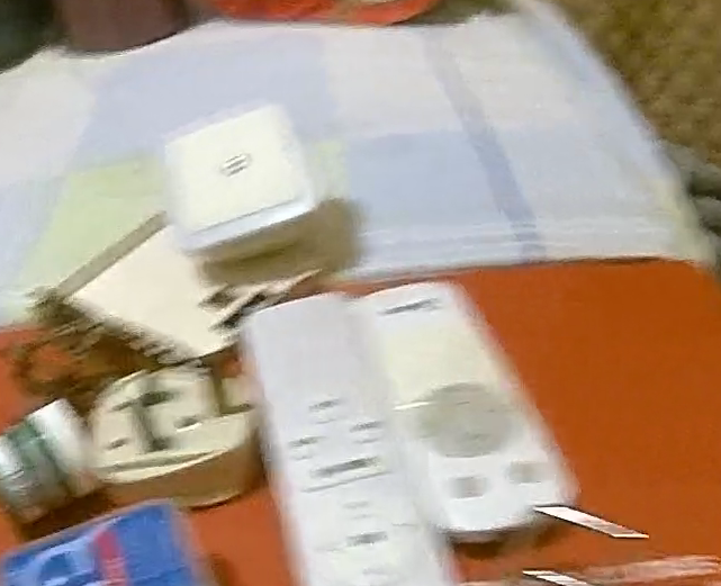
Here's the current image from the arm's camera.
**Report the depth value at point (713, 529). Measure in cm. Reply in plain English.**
Point (713, 529) is at a depth of 23.5 cm.

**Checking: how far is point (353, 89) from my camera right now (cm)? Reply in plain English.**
The z-distance from the camera to point (353, 89) is 49.8 cm.

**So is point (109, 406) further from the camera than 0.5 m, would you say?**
No.

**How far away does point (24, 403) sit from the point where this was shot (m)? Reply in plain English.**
The range from the camera to point (24, 403) is 0.296 m.

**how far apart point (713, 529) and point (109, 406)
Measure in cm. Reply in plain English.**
The estimated distance from point (109, 406) to point (713, 529) is 19.5 cm.

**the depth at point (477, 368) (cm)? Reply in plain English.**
The camera is separated from point (477, 368) by 27.5 cm.

